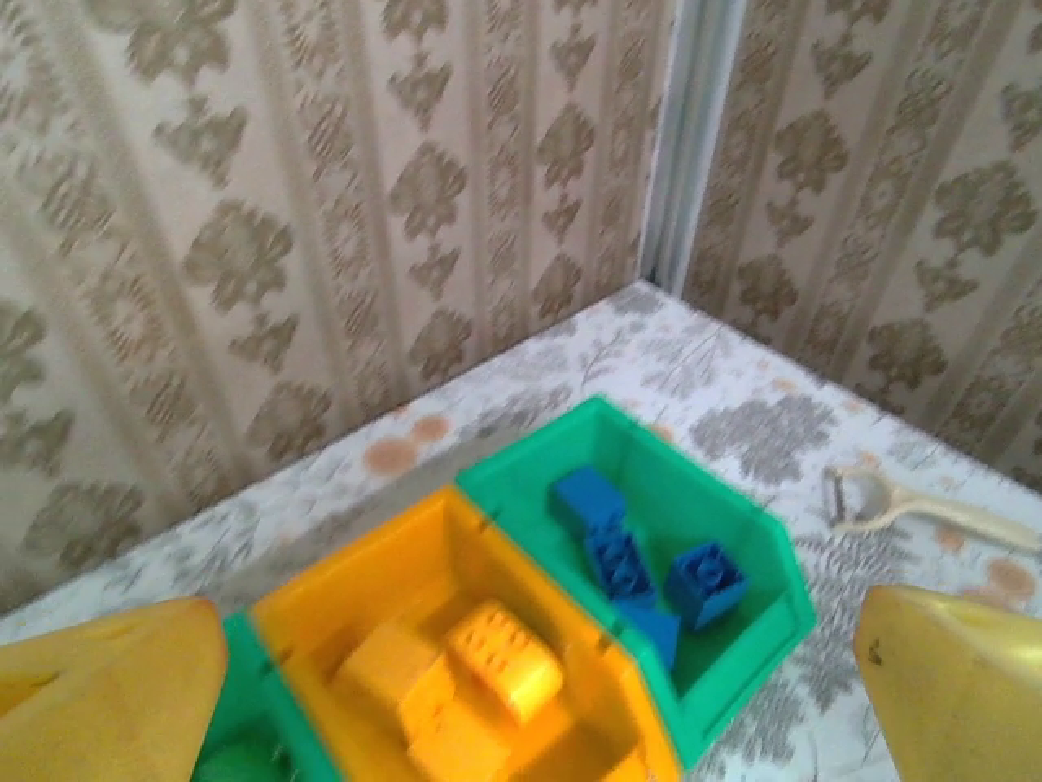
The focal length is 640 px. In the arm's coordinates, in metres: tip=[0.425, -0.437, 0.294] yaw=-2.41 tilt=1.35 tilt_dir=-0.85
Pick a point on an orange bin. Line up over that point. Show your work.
Orange bin: pixel (435, 658)
Going straight down, the gripper lands: below the picture
Error right in the picture ≈ -0.040 m
Error up in the picture ≈ 0.103 m
Picture right, in the arm's axes = (cos(yaw), sin(yaw)) = (cos(-2.41), sin(-2.41)) = (-0.744, -0.668)
Picture up, in the arm's axes = (-sin(yaw), cos(yaw)) = (0.668, -0.744)
Move = error right · picture right + error up · picture up = -0.040 · (-0.744, -0.668) + 0.103 · (0.668, -0.744) = (0.099, -0.050) m
Goal = tip + move = (0.425, -0.437) + (0.099, -0.050) = (0.524, -0.487) m
Distance to move = √(0.099² + (-0.050)²) = 0.111 m
Lined up to begin with (within 0.02 m)? 0.111 ≥ 0.02, so no
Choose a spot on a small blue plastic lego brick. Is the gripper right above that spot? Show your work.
Small blue plastic lego brick: pixel (707, 585)
Going straight down, the gripper lands: below the picture
Error right in the picture ≈ 0.107 m
Error up in the picture ≈ 0.161 m
Picture right, in the arm's axes = (cos(yaw), sin(yaw)) = (cos(-2.41), sin(-2.41)) = (-0.744, -0.668)
Picture up, in the arm's axes = (-sin(yaw), cos(yaw)) = (0.668, -0.744)
Move = error right · picture right + error up · picture up = 0.107 · (-0.744, -0.668) + 0.161 · (0.668, -0.744) = (0.028, -0.191) m
Goal = tip + move = (0.425, -0.437) + (0.028, -0.191) = (0.453, -0.628) m
Distance to move = √(0.028² + (-0.191)²) = 0.193 m
Lined up (within 0.02 m)? 0.193 ≥ 0.02, so no
